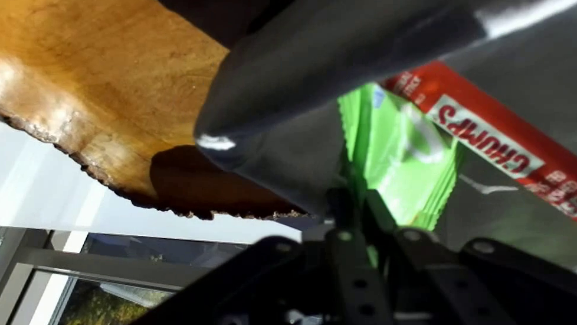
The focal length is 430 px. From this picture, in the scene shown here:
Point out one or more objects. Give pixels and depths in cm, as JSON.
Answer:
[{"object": "green sachet", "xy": [412, 162], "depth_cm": 17.6}, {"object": "red stick packet", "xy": [505, 141], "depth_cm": 15.7}]

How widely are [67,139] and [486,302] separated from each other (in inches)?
13.19

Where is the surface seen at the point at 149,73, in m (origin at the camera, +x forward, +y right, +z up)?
(0.290, -0.094, 0.060)

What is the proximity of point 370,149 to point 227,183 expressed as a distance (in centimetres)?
22.1

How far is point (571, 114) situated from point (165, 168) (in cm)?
30.4

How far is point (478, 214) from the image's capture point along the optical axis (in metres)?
0.25

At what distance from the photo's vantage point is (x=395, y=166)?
17.3cm

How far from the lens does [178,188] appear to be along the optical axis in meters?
0.39

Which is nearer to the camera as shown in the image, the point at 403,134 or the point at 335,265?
the point at 335,265

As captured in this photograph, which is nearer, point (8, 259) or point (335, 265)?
point (335, 265)

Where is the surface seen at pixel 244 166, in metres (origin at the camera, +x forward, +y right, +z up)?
(0.162, -0.017, -0.002)

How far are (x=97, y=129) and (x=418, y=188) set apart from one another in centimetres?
27.5

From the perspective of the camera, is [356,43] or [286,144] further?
[286,144]

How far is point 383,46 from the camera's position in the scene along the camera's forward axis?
0.318 feet

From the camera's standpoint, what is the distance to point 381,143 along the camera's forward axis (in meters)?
0.17

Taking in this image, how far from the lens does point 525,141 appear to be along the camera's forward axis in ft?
0.51

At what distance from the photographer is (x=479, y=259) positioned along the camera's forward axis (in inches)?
4.62

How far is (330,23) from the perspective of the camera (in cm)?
11.0
